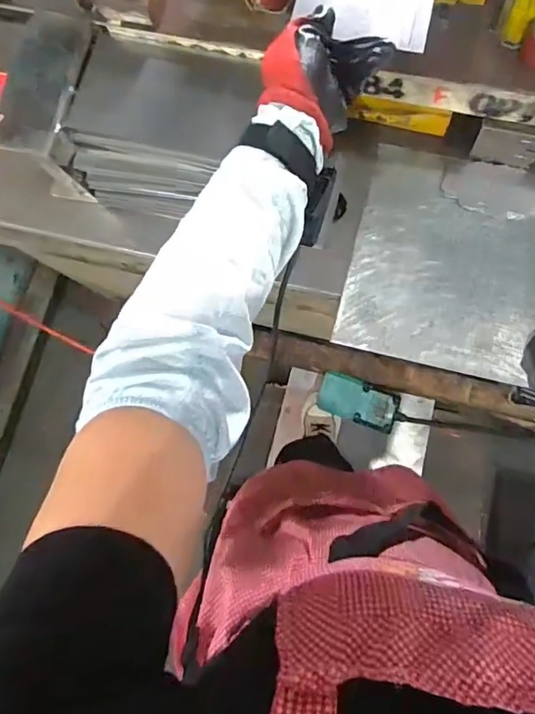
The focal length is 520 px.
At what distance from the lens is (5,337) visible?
1.63 metres

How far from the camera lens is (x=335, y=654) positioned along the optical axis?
24.2 cm

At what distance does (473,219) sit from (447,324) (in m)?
0.13

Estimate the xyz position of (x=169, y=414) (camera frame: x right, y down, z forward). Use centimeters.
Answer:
(-5.0, 2.7, 29.9)

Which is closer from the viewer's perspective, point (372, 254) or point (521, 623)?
point (521, 623)

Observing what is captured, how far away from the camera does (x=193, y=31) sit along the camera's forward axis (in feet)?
1.77

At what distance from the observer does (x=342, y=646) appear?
0.24 metres

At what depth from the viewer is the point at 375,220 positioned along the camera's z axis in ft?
1.97

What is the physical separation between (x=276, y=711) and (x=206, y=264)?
236 millimetres

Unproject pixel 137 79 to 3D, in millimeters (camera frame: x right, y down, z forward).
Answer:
(-138, -307, 547)

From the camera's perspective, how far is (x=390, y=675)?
0.23m

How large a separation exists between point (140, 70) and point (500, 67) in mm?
387

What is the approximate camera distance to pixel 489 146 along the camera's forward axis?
535 millimetres

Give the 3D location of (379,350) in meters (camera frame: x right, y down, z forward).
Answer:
(0.134, -0.014, 0.592)

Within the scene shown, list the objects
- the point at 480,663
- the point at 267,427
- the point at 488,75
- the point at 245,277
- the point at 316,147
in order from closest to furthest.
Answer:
the point at 480,663, the point at 245,277, the point at 316,147, the point at 488,75, the point at 267,427

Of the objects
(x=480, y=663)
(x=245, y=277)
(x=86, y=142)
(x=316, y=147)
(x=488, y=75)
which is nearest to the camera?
(x=480, y=663)

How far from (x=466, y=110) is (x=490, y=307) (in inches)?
8.86

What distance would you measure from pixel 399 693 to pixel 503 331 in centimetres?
44.0

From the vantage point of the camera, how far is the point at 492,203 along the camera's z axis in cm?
57.2

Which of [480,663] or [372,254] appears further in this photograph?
[372,254]

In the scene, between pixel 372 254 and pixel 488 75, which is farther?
pixel 372 254

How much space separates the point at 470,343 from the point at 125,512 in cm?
44.6

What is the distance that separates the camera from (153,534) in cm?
25.5
